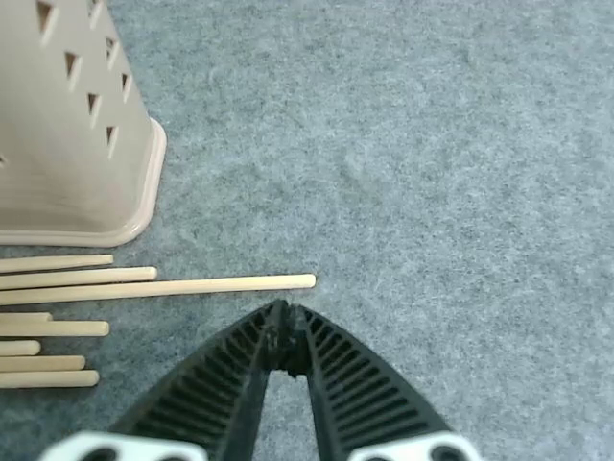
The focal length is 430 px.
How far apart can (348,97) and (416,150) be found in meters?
0.048

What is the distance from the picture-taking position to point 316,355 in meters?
0.104

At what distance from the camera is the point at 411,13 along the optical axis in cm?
27.3

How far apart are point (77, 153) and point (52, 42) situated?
36 millimetres

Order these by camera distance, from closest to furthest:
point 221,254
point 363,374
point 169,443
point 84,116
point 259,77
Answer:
point 169,443
point 363,374
point 84,116
point 221,254
point 259,77

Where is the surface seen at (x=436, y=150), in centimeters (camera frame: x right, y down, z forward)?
(6.0, -4.1, 22.1)

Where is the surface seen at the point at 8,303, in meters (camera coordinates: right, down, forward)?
(-0.122, 0.029, 0.170)

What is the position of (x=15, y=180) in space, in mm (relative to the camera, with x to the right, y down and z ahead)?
(-101, -17, 145)

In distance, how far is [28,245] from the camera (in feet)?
0.604

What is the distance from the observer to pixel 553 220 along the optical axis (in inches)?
8.02

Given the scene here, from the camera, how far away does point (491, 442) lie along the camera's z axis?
158mm

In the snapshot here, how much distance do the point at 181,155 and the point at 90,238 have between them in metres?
0.057

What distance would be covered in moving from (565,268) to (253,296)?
13.7 cm

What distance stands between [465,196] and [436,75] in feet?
0.268

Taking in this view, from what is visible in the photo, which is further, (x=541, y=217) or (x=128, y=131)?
(x=541, y=217)

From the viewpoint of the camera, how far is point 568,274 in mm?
191

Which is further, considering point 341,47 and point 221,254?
point 341,47

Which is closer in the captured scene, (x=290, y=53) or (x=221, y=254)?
(x=221, y=254)

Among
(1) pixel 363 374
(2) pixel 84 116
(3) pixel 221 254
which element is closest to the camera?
(1) pixel 363 374

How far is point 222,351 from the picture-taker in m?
0.102

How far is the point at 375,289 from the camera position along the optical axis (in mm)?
183

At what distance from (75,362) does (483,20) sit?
11.32 inches

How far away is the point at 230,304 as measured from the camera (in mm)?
176
